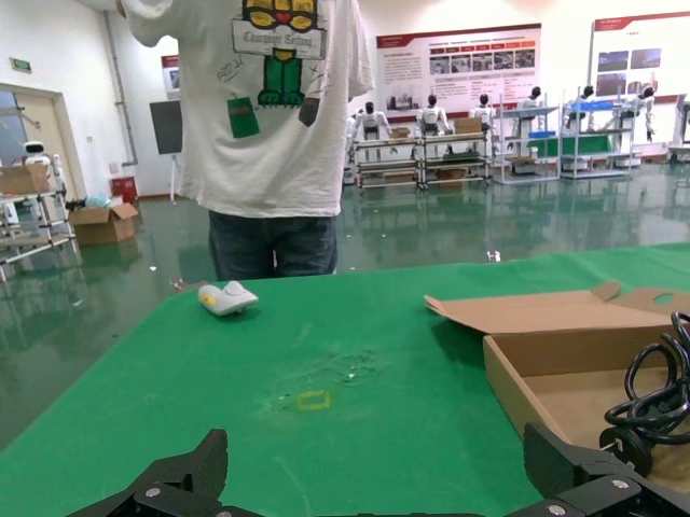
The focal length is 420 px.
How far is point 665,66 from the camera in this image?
6.046m

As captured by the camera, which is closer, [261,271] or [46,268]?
[261,271]

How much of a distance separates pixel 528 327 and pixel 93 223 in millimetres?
5250

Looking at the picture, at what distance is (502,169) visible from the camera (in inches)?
232.21

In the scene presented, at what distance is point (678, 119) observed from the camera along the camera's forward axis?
20.153ft

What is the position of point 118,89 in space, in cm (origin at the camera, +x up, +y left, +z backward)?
(262.9, 353.3, -660.8)

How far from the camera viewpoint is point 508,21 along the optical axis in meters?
6.146

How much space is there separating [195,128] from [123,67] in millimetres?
6861

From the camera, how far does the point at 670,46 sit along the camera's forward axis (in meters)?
6.009

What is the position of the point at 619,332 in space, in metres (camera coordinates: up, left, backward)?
(-0.080, -0.291, -0.439)

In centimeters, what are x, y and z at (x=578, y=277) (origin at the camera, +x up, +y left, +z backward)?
(-3.6, -40.6, -72.2)

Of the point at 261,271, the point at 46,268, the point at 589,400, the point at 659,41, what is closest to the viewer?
the point at 589,400

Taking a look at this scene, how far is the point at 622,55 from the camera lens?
20.026 ft

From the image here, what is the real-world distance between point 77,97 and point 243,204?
6.363 metres

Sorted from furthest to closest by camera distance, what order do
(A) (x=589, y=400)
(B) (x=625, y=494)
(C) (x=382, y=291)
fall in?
1. (C) (x=382, y=291)
2. (A) (x=589, y=400)
3. (B) (x=625, y=494)

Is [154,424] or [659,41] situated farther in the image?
[659,41]

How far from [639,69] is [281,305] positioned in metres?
7.551

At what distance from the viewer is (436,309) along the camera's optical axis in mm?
565

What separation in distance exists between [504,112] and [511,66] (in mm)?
908

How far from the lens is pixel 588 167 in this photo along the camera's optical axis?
5860 mm

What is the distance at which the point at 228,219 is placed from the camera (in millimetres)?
1075

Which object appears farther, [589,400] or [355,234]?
[355,234]

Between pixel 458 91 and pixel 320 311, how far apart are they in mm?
6564
